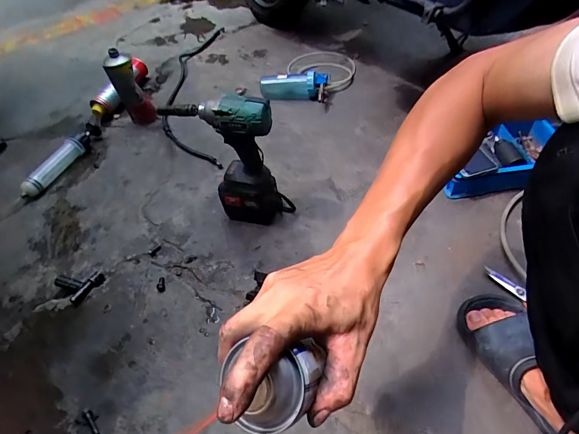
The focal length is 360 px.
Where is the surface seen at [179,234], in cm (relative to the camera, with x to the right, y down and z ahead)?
(-24.4, 4.0, 80.7)

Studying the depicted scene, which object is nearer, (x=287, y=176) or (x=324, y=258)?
(x=324, y=258)

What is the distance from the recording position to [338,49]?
1.098 m

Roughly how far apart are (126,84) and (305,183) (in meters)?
0.525

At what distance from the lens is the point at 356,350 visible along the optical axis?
0.266 metres

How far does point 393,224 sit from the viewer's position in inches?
12.47

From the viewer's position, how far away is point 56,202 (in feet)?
2.968

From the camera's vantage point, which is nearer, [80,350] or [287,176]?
[80,350]

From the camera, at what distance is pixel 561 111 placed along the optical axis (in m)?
0.251

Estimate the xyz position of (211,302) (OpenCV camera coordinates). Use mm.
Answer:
(-148, 163, 693)

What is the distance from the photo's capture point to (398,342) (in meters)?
0.607

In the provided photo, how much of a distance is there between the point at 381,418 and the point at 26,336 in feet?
2.091

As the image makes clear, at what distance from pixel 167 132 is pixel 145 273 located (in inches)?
17.63

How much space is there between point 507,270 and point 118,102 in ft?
3.484

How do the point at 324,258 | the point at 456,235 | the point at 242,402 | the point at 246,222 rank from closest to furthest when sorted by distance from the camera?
the point at 242,402 → the point at 324,258 → the point at 456,235 → the point at 246,222

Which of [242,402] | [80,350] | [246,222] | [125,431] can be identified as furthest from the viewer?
[246,222]

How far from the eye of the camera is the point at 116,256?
2.565ft

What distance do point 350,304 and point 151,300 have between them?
1.776 ft

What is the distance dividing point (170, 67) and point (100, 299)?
2.796 feet

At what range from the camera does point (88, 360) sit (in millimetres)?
635

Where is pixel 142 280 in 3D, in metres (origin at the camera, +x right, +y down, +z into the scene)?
(-0.296, 0.128, 0.734)

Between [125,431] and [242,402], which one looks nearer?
[242,402]

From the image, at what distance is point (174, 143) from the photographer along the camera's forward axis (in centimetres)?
99.8
